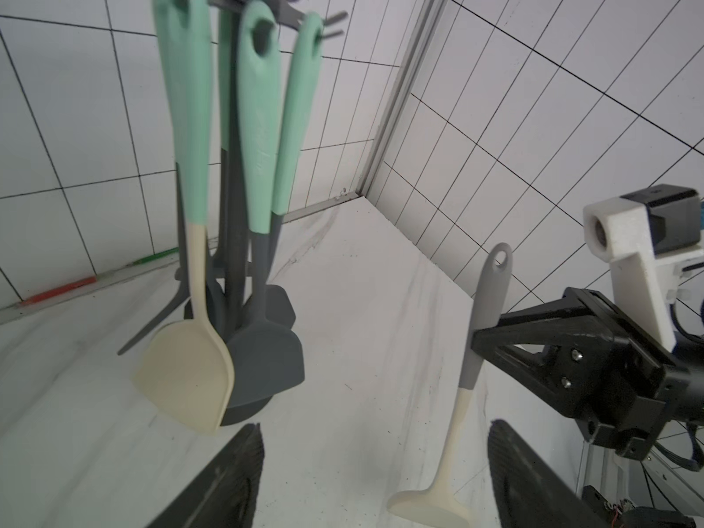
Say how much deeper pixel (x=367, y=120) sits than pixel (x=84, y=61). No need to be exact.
Around 33 centimetres

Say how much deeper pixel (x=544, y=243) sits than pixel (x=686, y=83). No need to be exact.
Around 19 centimetres

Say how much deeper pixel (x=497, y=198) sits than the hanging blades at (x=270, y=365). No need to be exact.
Around 29 centimetres

